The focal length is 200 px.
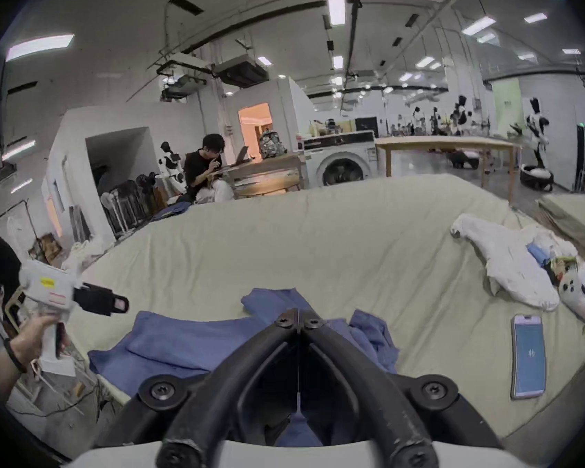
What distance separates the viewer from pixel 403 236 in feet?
1.57

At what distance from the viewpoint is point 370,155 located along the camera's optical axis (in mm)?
1425

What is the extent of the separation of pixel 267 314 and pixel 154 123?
6054 millimetres

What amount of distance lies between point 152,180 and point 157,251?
14.618 ft

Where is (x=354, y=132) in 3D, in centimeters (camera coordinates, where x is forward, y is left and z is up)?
(138.6, -49.3, 80.9)

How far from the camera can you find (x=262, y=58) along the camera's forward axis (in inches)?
230.33

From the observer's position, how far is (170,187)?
4.66 m

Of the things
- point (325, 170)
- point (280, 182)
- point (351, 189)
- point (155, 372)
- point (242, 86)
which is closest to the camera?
point (155, 372)

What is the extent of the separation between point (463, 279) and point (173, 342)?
1.950 feet

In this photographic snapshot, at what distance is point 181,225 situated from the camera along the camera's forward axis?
956 millimetres

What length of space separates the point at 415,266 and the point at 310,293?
0.784 ft

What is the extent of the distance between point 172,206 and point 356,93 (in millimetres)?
8019

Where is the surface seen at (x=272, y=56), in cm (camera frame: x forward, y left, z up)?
(579.4, 87.5, 720.7)

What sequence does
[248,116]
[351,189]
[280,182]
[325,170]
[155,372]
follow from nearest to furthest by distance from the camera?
[155,372] → [351,189] → [325,170] → [280,182] → [248,116]

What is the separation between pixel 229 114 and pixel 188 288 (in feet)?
23.93

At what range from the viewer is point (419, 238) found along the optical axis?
1.471 ft

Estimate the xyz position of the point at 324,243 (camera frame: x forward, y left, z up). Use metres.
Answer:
(0.546, -0.089, -0.026)

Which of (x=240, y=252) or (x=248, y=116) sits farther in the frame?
(x=248, y=116)

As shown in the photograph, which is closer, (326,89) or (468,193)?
(468,193)

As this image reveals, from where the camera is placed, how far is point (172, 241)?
0.77m

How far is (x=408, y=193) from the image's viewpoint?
2.426 ft

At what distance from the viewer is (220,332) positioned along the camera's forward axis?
33.6 centimetres

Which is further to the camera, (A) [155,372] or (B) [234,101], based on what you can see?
(B) [234,101]
